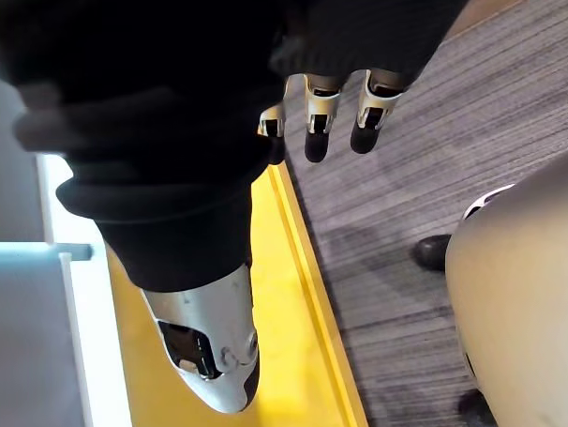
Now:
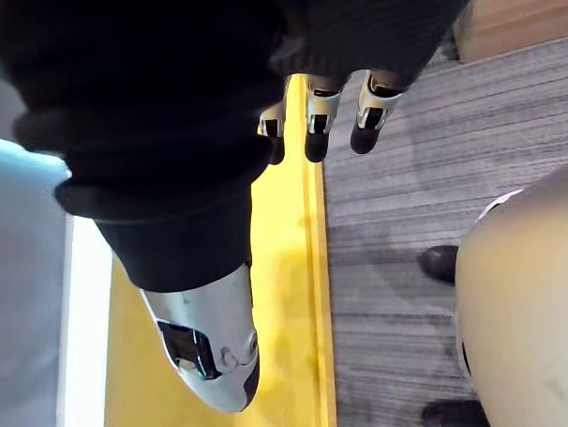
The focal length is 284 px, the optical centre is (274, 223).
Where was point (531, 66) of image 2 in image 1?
[463, 50]
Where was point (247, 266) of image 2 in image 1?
on the gripper
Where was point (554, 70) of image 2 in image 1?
[485, 49]
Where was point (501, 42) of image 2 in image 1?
hidden
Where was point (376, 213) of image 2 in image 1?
[359, 221]
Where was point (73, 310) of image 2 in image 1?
[93, 390]
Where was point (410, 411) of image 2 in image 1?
[446, 410]
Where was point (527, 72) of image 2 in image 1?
[460, 57]
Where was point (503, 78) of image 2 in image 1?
[440, 68]
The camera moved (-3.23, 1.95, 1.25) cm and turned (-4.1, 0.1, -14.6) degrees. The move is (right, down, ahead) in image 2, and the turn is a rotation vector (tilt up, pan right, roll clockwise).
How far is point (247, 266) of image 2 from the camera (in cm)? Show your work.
Match in image 1: it moves with the camera, so can't triangulate
Depth by eye ≈ 8.7 cm
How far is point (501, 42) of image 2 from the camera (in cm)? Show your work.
Match in image 1: hidden, so can't triangulate
Depth by eye ≈ 52.8 cm
